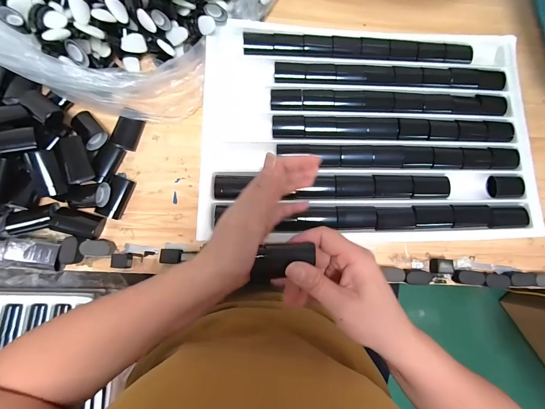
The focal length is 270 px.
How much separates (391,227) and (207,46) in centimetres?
38.3

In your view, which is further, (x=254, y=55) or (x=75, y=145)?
(x=254, y=55)

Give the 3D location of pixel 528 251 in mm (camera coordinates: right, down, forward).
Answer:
(396, 71, 391)

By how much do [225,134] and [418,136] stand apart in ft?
0.950

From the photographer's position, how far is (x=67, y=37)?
0.360 metres

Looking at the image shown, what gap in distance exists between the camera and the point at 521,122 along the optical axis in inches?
15.97

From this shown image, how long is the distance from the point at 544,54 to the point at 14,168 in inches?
33.47

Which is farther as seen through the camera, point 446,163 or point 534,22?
point 534,22

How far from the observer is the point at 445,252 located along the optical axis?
392 mm

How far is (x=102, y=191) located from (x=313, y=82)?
1.112ft

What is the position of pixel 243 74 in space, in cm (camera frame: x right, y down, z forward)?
(-4.4, -19.9, 41.6)

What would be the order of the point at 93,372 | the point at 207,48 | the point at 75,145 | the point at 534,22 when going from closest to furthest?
the point at 93,372, the point at 75,145, the point at 207,48, the point at 534,22

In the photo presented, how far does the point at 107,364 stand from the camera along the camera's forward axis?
241 millimetres

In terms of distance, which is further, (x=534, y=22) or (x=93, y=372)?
(x=534, y=22)

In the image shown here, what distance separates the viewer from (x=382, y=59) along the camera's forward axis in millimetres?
425

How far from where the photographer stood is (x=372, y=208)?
0.383 meters

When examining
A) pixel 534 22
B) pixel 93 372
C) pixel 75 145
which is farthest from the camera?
pixel 534 22

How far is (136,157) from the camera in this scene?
1.338 ft

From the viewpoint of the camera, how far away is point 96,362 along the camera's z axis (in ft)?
0.778

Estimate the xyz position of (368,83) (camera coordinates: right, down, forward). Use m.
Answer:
(0.150, -0.189, 0.409)

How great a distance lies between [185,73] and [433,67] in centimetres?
39.5

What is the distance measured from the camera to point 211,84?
15.93 inches

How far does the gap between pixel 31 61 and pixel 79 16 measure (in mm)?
83
